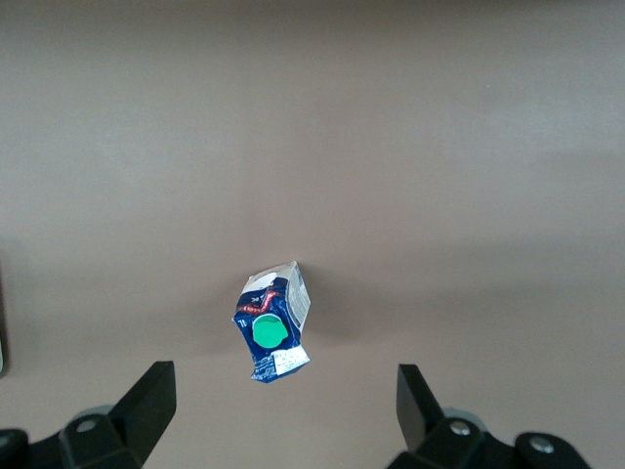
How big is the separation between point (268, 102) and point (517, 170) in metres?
0.374

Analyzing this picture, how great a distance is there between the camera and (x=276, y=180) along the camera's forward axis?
549 mm

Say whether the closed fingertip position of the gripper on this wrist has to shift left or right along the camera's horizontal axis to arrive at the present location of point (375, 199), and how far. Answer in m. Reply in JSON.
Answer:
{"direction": "right", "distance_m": 0.099}

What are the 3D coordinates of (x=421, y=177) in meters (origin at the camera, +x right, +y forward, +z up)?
(0.155, 0.549, 0.085)

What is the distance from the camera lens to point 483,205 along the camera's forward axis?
1.822 ft

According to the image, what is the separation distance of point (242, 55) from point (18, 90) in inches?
12.66

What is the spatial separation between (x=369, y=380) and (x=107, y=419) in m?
0.533

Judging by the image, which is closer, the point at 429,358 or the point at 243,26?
the point at 243,26

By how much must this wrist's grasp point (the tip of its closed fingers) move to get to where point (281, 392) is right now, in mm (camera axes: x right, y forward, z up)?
(-41, 430, -186)

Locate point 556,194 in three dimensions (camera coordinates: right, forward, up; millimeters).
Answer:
(357, 554, 61)

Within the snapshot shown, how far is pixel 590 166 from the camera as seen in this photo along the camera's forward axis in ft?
1.799

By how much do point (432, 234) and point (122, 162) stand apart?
465 mm

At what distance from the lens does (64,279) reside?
0.566 meters

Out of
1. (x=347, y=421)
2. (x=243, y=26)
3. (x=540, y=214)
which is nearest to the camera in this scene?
(x=243, y=26)

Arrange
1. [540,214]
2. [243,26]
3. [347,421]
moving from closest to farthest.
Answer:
[243,26], [540,214], [347,421]

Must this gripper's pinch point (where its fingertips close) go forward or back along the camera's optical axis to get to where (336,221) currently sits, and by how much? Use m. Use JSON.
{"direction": "forward", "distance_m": 0.394}

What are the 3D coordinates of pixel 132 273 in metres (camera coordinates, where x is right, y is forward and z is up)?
(-0.274, 0.565, -0.056)

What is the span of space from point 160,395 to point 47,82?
1.890ft

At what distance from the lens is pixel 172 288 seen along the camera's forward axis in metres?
0.569

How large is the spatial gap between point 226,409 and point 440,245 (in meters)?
0.422

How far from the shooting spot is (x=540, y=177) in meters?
0.550

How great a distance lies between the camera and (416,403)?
11.8 cm

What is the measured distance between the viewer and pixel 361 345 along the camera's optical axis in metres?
0.583

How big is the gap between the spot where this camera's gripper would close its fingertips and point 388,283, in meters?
0.425

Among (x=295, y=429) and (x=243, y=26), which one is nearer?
(x=243, y=26)

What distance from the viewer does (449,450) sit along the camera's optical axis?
9.6 cm

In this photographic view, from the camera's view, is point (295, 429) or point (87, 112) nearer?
point (87, 112)
